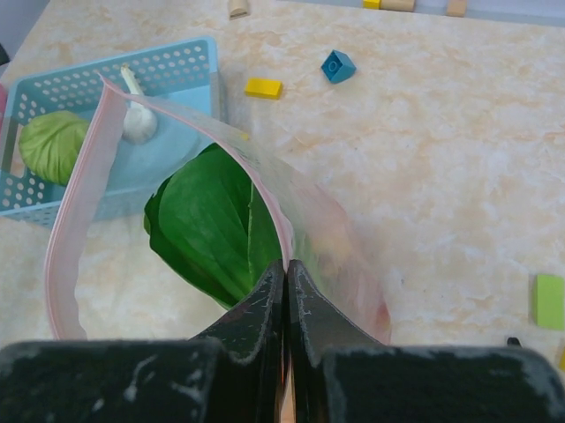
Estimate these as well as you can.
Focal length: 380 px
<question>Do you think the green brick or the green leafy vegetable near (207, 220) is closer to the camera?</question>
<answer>green leafy vegetable</answer>
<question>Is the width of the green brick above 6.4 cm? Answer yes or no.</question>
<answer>no</answer>
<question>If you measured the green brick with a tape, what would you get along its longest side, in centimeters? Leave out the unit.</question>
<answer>5.4</answer>
